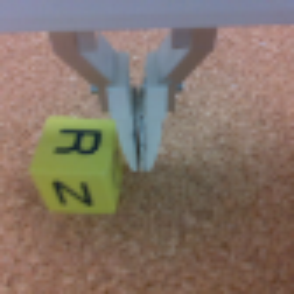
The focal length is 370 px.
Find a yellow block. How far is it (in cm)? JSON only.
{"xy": [78, 166], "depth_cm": 16.1}
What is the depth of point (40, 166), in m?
0.16
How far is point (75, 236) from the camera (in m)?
0.18
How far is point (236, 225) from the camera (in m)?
0.18
